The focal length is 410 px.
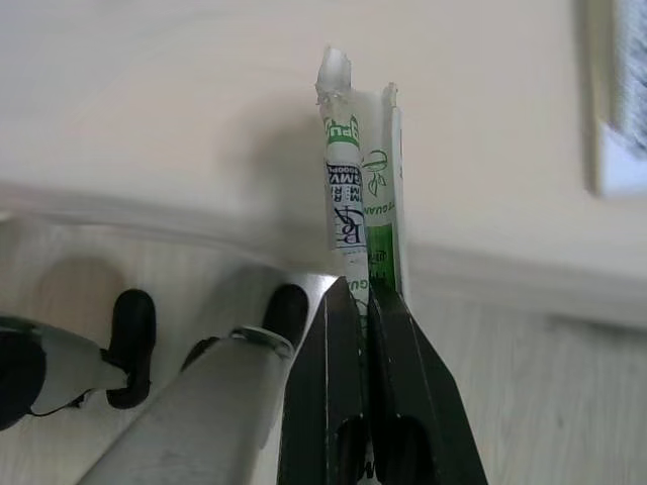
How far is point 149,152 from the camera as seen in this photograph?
0.789 ft

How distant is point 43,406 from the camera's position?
42.3 cm

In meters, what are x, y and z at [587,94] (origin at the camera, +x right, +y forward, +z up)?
(0.152, 0.233, 0.081)

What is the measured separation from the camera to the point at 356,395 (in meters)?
0.067

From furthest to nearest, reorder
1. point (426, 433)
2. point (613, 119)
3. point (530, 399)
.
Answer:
point (530, 399)
point (613, 119)
point (426, 433)

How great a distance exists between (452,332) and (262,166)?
56.5 centimetres

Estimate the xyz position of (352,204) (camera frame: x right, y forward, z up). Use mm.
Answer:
(7, 101, 8)

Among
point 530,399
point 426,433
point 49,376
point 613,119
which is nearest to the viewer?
point 426,433

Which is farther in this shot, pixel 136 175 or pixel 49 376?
pixel 49 376

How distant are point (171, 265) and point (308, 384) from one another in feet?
2.182

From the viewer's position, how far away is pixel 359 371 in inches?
2.80

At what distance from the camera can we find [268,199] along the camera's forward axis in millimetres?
241

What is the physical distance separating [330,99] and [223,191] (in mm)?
148

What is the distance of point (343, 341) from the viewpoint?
7.7 centimetres

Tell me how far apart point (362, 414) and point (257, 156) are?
0.644 feet

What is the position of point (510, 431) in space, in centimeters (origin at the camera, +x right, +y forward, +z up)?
(32.5, 70.5, -34.4)

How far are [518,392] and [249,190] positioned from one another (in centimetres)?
66.8

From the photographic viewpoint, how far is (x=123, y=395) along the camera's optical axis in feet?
2.164

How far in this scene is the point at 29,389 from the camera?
0.387 metres

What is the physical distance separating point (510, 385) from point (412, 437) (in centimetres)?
74.3

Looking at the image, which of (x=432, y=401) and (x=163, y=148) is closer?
(x=432, y=401)

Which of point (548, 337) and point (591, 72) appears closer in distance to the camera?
point (591, 72)

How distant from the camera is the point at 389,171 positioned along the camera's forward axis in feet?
0.371
